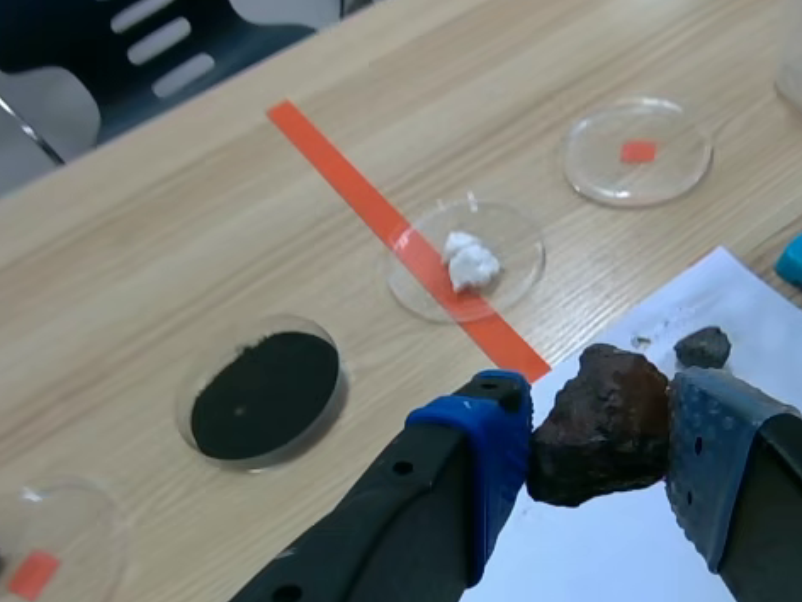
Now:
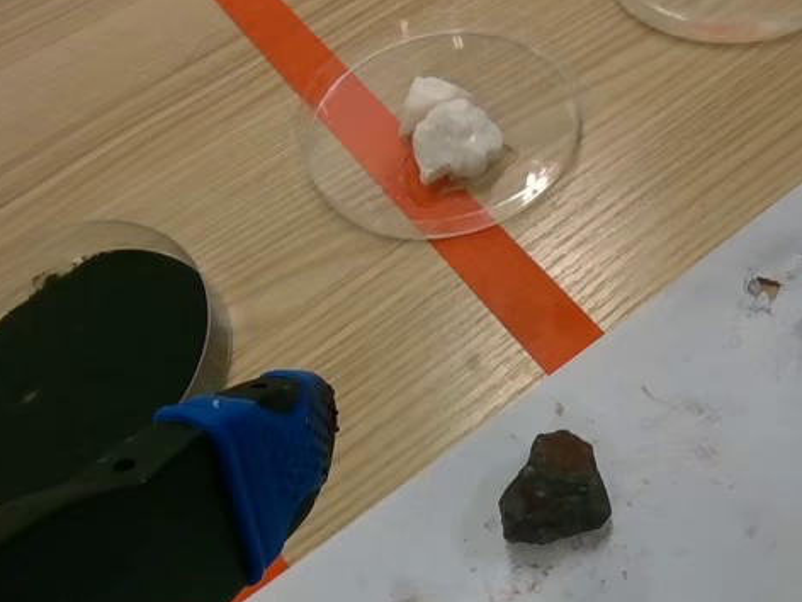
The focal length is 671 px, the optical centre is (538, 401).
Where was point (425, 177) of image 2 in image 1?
[456, 288]
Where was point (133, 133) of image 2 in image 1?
[287, 266]
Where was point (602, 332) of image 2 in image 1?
[551, 369]
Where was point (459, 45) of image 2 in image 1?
[475, 209]
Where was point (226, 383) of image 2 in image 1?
[346, 401]
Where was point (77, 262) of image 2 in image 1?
[261, 339]
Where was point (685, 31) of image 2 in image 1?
[607, 199]
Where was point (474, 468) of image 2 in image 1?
hidden
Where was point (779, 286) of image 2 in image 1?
[649, 342]
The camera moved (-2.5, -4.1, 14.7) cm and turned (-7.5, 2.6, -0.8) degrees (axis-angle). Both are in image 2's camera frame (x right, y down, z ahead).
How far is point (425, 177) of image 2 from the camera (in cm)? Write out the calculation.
Match in image 1: (456, 288)
Lens distortion: small
Corrected for the turn = (456, 288) rotated by (7.5, -2.6, 0.8) degrees = (424, 193)
Disparity in y = 193 - 177 = 16 px
Pixels from centre = 193 - 401 = -208 px
Depth = (focal length * move down - pixels from centre * move ahead) / disparity = (671 * (-4.1) - (-208) * 14.7) / 16 = (-2751.1 - (-3057.6)) / 16 = 306.5 / 16 = 19.2 cm
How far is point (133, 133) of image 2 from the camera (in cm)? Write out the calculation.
Match in image 1: (287, 266)
Lens distortion: small
Corrected for the turn = (287, 266) rotated by (7.5, -2.6, 0.8) degrees = (244, 164)
Disparity in x = 244 - 133 = 111 px
Pixels from centre = 244 - 538 = -294 px
Depth = (focal length * move right - pixels from centre * move ahead) / disparity = (671 * (-2.5) - (-294) * 14.7) / 111 = (-1677.5 - (-4321.8)) / 111 = 2644.3 / 111 = 23.8 cm
